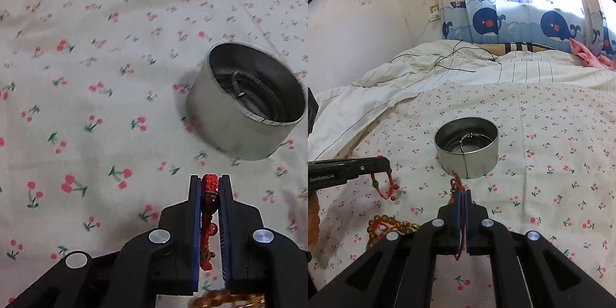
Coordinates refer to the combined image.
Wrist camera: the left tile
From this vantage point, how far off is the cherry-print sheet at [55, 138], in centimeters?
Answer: 18
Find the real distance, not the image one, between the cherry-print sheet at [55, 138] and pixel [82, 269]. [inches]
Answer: 5
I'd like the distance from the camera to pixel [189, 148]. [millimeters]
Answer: 202
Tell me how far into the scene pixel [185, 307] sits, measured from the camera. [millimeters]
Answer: 145
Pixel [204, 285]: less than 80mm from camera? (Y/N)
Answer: N
